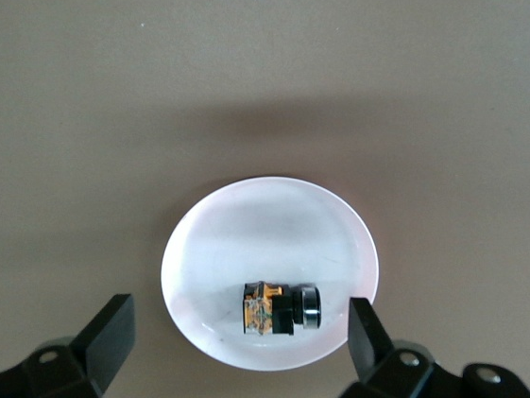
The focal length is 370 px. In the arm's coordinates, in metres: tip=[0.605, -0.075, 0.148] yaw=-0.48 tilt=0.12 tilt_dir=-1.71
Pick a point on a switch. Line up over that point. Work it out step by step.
Switch: at (278, 307)
Spot straight below the gripper: (247, 205)
Error right in the image ≈ 0.024 m
Error up in the image ≈ -0.083 m
Image right, in the arm's axes = (cos(yaw), sin(yaw)) = (cos(-0.48), sin(-0.48)) = (0.887, -0.462)
Image up, in the arm's axes = (-sin(yaw), cos(yaw)) = (0.462, 0.887)
Move = error right * image right + error up * image up = 0.024 * (0.887, -0.462) + (-0.083) * (0.462, 0.887) = (-0.017, -0.085) m
New position = tip + move = (0.605, -0.075) + (-0.017, -0.085) = (0.588, -0.160) m
Length of the move = sqrt((-0.017)^2 + (-0.085)^2) = 0.087 m
Lined up before moving (within 0.02 m)? 0.087 >= 0.02, so no
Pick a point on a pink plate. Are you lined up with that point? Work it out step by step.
Pink plate: at (266, 229)
Spot straight below the gripper: (247, 205)
Error right in the image ≈ 0.016 m
Error up in the image ≈ -0.023 m
Image right, in the arm's axes = (cos(yaw), sin(yaw)) = (cos(-0.48), sin(-0.48)) = (0.887, -0.462)
Image up, in the arm's axes = (-sin(yaw), cos(yaw)) = (0.462, 0.887)
Move = error right * image right + error up * image up = 0.016 * (0.887, -0.462) + (-0.023) * (0.462, 0.887) = (0.004, -0.028) m
New position = tip + move = (0.605, -0.075) + (0.004, -0.028) = (0.609, -0.103) m
Length of the move = sqrt(0.004^2 + (-0.028)^2) = 0.028 m
Lined up (within 0.02 m)? 0.028 >= 0.02, so no
